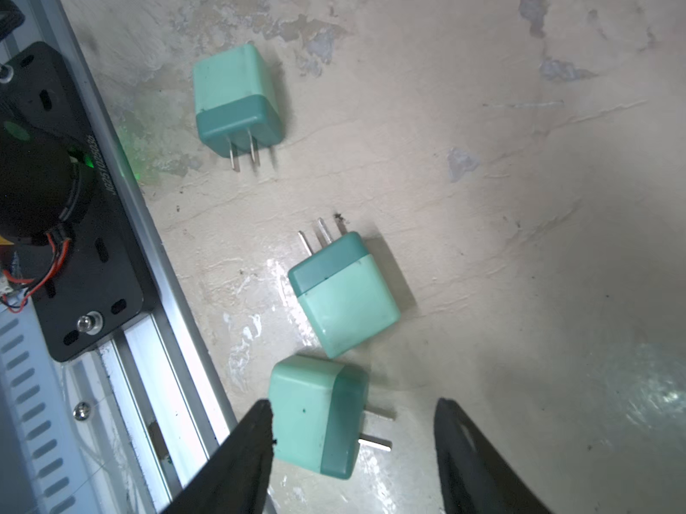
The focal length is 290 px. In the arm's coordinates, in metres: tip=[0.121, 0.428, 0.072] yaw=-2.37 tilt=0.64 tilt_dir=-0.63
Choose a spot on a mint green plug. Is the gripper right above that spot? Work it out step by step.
Mint green plug: at (318, 391)
Where the gripper would land: (368, 383)
Error right in the picture ≈ -0.023 m
Error up in the picture ≈ -0.003 m
Picture right, in the arm's axes = (cos(yaw), sin(yaw)) = (cos(-2.37), sin(-2.37)) = (-0.717, -0.697)
Picture up, in the arm's axes = (-sin(yaw), cos(yaw)) = (0.697, -0.717)
Move = error right × picture right + error up × picture up = -0.023 × (-0.717, -0.697) + (-0.003) × (0.697, -0.717) = (0.014, 0.018) m
Goal = tip + move = (0.121, 0.428) + (0.014, 0.018) = (0.135, 0.446) m
Distance to move = √(0.014² + 0.018²) = 0.023 m
Lined up (within 0.02 m)? 0.023 ≥ 0.02, so no
